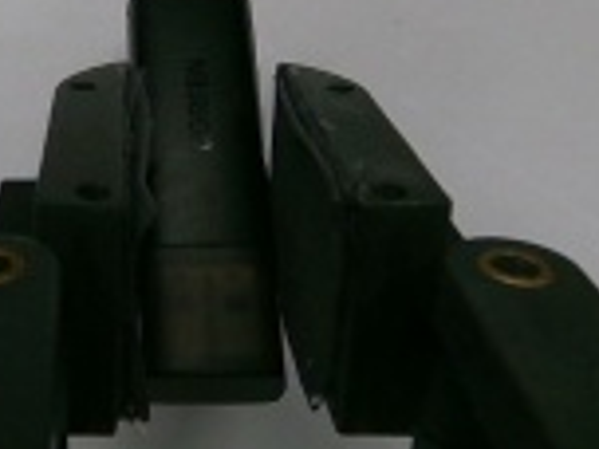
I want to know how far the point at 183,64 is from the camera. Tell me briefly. The point at 183,64 lies at roughly 10.3 cm from the camera.
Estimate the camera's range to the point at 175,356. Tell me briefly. The z-distance from the camera to the point at 175,356 is 9.0 cm.
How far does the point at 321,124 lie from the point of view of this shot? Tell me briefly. Looking through the camera, the point at 321,124 is about 9.2 cm away.
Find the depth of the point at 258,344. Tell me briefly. Seen from the camera, the point at 258,344 lies at a depth of 9.2 cm.
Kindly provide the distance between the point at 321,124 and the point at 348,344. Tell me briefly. The Euclidean distance from the point at 321,124 to the point at 348,344 measures 2.4 cm.
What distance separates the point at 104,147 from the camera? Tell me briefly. The distance between the lens and the point at 104,147 is 8.3 cm.
